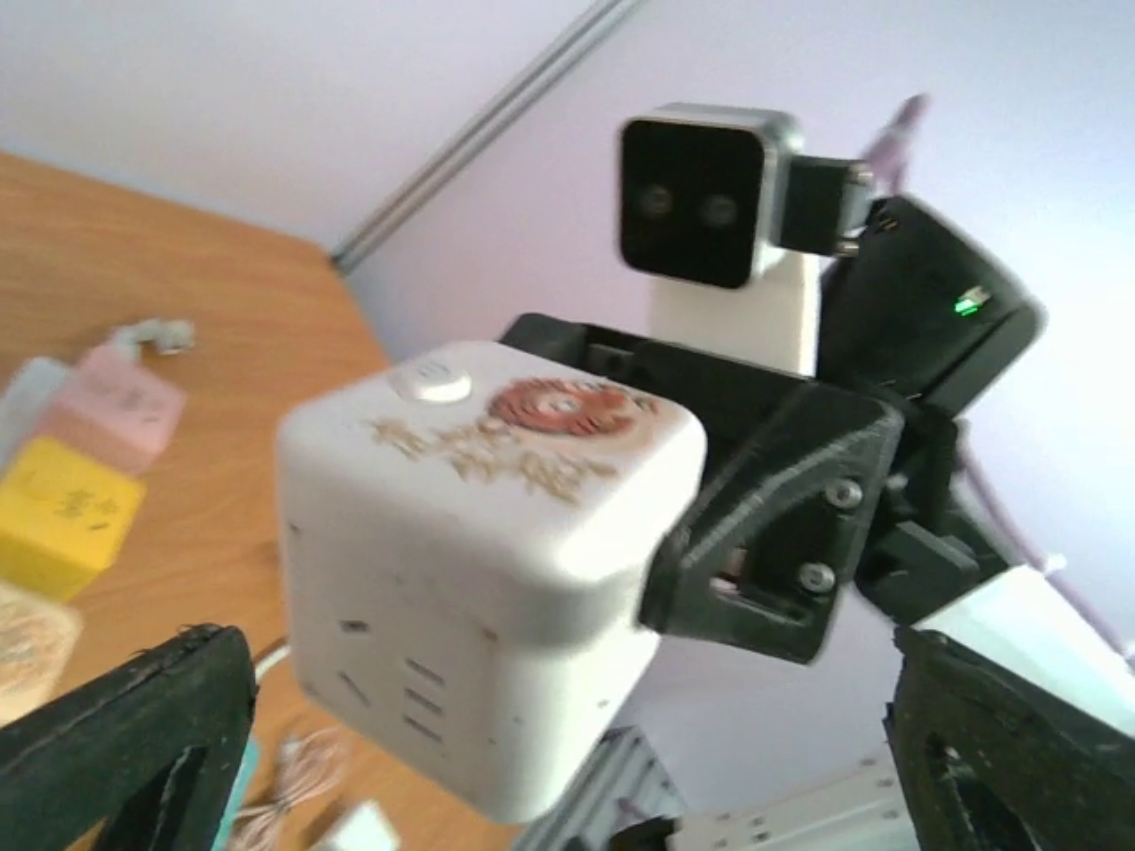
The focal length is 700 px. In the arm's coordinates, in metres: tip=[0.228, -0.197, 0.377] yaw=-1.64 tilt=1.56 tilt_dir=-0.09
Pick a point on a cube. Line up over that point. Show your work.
Cube: pixel (470, 552)
Going straight down, the gripper lands at: (552, 674)
Error right in the picture ≈ -0.021 m
Error up in the picture ≈ 0.004 m
Picture right, in the arm's axes = (cos(yaw), sin(yaw)) = (cos(-1.64), sin(-1.64)) = (-0.069, -0.998)
Picture up, in the arm's axes = (-sin(yaw), cos(yaw)) = (0.998, -0.069)
Move = error right × picture right + error up × picture up = -0.021 × (-0.069, -0.998) + 0.004 × (0.998, -0.069) = (0.005, 0.021) m
Goal = tip + move = (0.228, -0.197) + (0.005, 0.021) = (0.233, -0.176) m
Distance to move = √(0.005² + 0.021²) = 0.022 m
Lined up to begin with (within 0.02 m)? 0.022 ≥ 0.02, so no
